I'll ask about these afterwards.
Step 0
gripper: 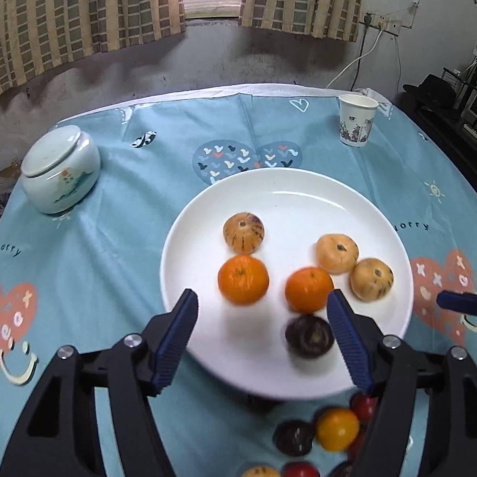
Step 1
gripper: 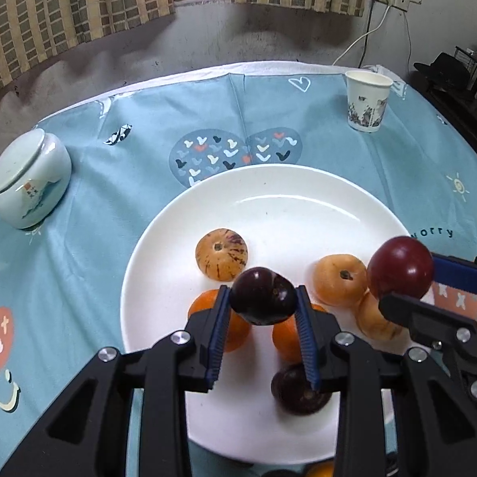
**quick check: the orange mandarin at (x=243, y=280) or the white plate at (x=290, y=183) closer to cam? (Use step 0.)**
The orange mandarin.

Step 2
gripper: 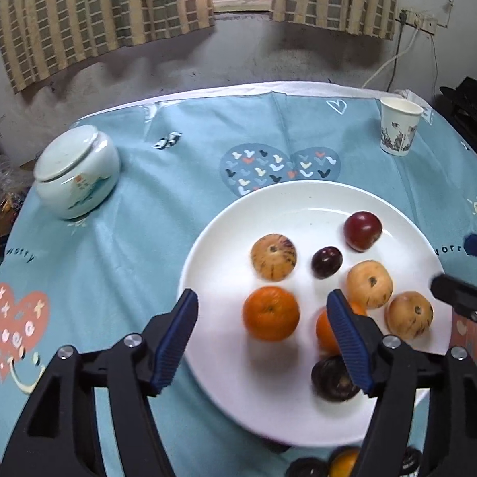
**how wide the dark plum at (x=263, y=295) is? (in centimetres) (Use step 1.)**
3.1 centimeters.

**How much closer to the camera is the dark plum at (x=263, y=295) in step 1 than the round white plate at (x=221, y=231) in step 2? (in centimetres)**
12.9 centimeters.

